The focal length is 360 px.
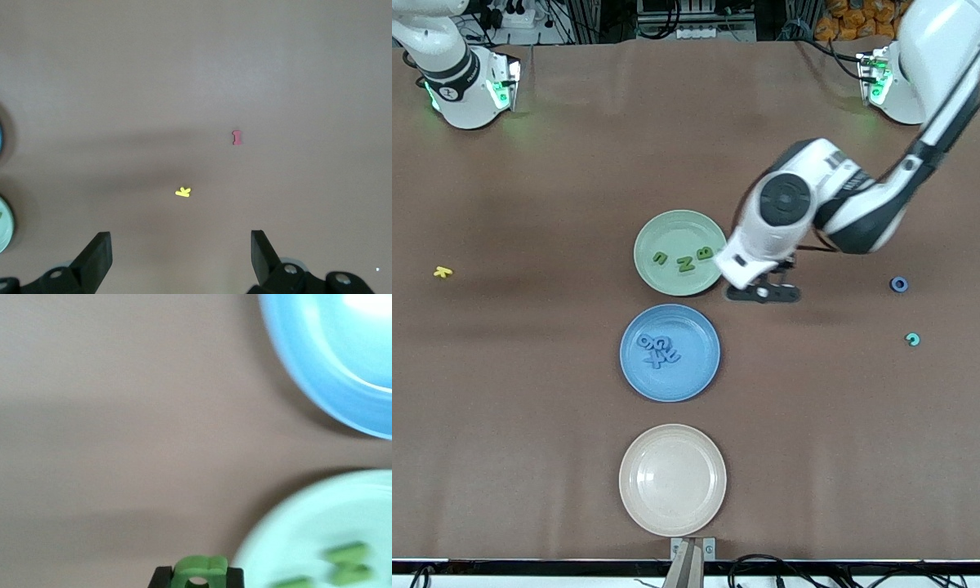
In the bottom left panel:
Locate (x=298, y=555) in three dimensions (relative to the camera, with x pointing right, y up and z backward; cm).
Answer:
(7.3, -8.1, -24.3)

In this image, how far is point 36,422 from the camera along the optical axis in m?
0.243

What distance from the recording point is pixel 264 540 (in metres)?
0.234

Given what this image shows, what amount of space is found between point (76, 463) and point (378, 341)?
0.211 metres

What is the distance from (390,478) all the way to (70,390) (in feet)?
0.707

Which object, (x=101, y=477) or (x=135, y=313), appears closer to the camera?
(x=135, y=313)

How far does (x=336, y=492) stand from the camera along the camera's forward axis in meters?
0.227

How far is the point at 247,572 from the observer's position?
0.774 ft

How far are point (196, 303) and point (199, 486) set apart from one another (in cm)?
11.8

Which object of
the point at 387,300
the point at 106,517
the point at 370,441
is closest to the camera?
the point at 387,300

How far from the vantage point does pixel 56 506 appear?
0.255 meters

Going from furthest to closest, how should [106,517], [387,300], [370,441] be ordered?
[106,517] → [370,441] → [387,300]

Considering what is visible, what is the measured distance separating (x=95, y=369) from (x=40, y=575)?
16.0 cm

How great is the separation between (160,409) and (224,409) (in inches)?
1.63

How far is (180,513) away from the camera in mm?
251

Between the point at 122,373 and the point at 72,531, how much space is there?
0.119m

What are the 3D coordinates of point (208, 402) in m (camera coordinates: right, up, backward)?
(0.008, 0.025, -0.234)

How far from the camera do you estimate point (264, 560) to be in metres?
0.238

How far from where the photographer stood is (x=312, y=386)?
200 millimetres

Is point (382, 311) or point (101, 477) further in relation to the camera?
point (101, 477)

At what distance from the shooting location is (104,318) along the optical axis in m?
0.227

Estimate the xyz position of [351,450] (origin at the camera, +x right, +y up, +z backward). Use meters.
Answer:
(0.107, -0.006, -0.235)

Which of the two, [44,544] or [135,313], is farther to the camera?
[44,544]
